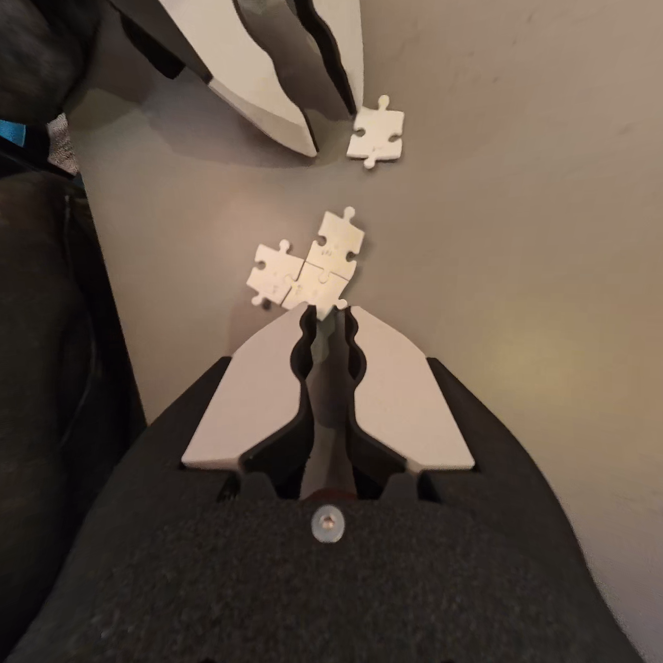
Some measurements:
- which is deeper pixel (x=208, y=176) or pixel (x=374, y=185)
- Pixel (x=208, y=176) is deeper.
- What's the camera depth reading for pixel (x=35, y=235)?
- The depth is 174 millimetres.
- What depth would a depth sensor at the camera report for pixel (x=79, y=454)?
- The depth is 171 millimetres.
- Which object has the greater depth, pixel (x=449, y=568) or pixel (x=228, y=415)?
- It would be pixel (x=228, y=415).
- From the camera, how far is pixel (x=17, y=77)?
- Maybe 176 millimetres.
